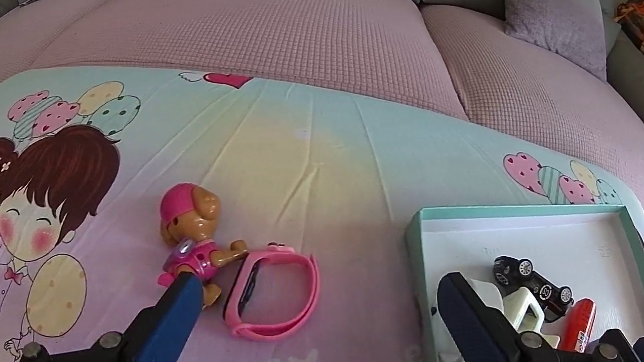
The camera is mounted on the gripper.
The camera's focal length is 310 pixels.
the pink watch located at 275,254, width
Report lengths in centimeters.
4.8 centimeters

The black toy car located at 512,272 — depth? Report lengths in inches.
6.8 inches

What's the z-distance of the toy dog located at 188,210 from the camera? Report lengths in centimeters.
17.2 centimeters

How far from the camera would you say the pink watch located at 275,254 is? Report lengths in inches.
7.3 inches

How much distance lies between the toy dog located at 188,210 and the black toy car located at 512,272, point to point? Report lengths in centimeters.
21.0 centimeters

